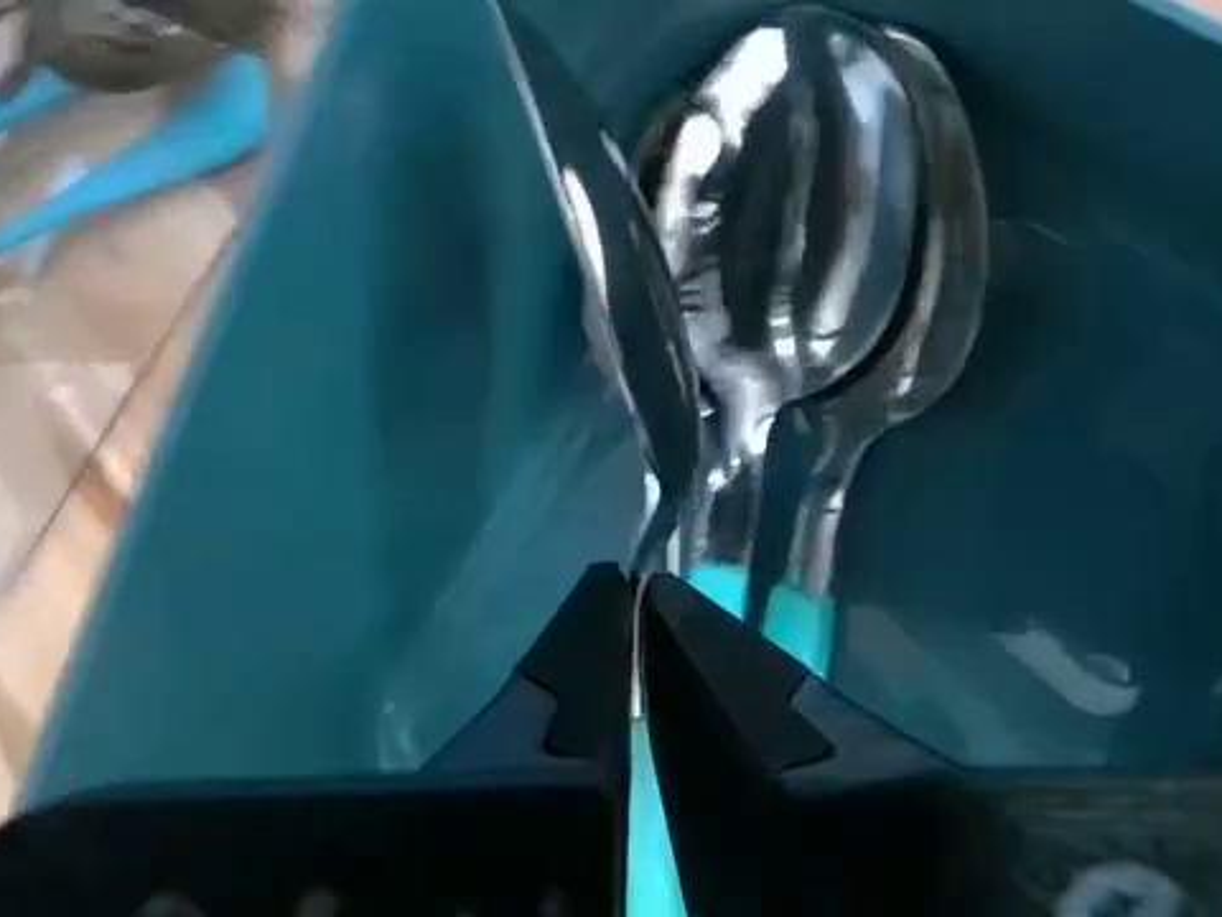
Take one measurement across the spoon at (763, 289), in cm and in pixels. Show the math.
Real span: about 3.1 cm
Opposite edges: (681, 289), (902, 289)
Span in the image = 902 - 681 = 221 px
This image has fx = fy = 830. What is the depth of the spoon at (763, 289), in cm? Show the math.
Depth = focal length * real span / span in the image = 830 * 3.1 / 221 = 11.6 cm
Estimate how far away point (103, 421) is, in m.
0.23
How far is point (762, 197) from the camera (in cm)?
11.9
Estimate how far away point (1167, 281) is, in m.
0.12
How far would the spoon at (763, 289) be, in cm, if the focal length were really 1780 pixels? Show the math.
Depth = focal length * real span / span in the image = 1780 * 3.1 / 221 = 25.0 cm
